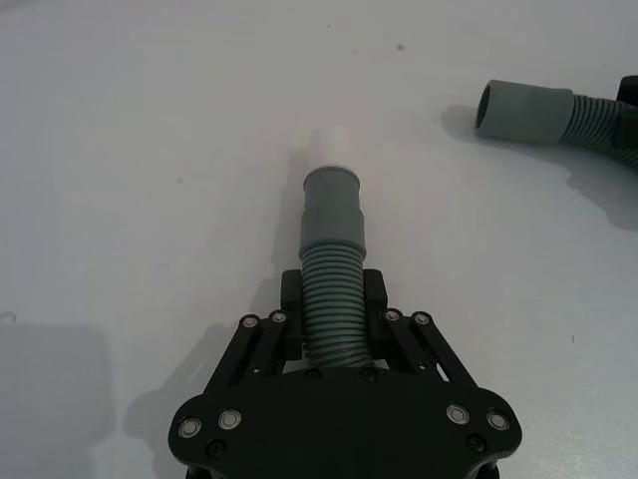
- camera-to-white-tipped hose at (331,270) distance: 14.0 centimetres.
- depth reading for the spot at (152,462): 14.1 centimetres.
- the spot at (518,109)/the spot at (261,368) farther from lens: The spot at (518,109).
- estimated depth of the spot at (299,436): 8.1 centimetres.
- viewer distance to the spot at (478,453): 7.8 centimetres.
